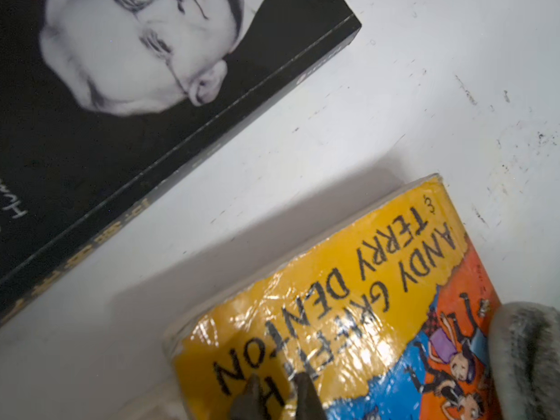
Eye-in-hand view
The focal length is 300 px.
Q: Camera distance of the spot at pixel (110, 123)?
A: 10.0 centimeters
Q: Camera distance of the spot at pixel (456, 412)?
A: 11.1 centimeters
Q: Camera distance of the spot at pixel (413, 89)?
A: 16.2 centimeters
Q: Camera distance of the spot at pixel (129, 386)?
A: 9.7 centimeters
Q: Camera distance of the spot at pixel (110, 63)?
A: 10.4 centimeters
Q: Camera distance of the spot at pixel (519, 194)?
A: 17.3 centimeters
